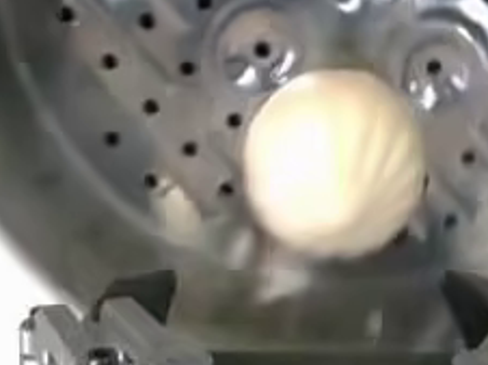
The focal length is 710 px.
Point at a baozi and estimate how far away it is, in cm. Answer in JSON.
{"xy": [335, 163], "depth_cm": 25.8}
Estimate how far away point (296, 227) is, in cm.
26.8
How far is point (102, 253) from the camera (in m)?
0.273
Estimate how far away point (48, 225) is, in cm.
25.2
